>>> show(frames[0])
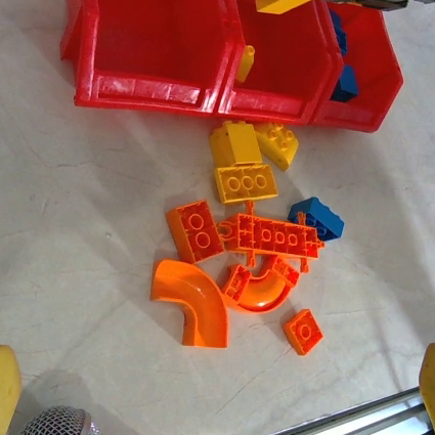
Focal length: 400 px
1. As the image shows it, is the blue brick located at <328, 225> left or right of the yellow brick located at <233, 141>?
Right.
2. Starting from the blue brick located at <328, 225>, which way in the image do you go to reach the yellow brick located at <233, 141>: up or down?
Up.
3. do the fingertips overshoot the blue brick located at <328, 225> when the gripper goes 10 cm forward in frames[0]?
No.
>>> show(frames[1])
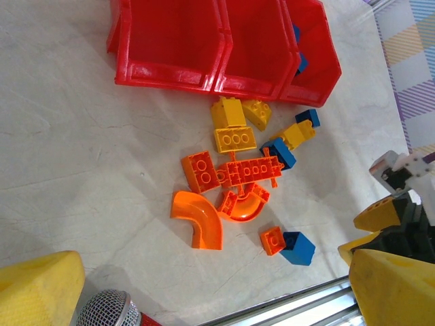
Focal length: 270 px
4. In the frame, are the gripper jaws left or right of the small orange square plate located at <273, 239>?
Left.
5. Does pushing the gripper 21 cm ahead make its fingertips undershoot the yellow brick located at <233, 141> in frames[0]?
Yes.
